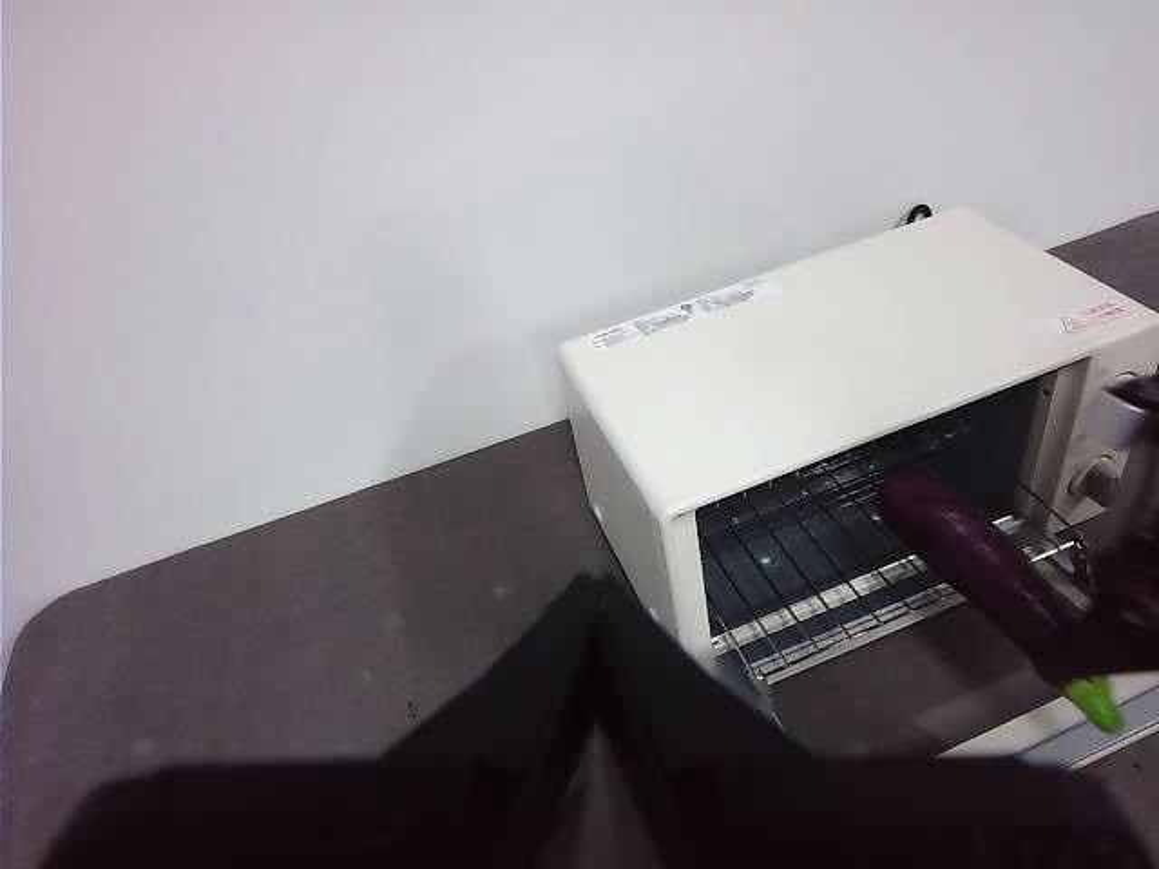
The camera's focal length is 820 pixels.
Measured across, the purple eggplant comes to 4.3 cm.
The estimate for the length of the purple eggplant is 13.9 cm.
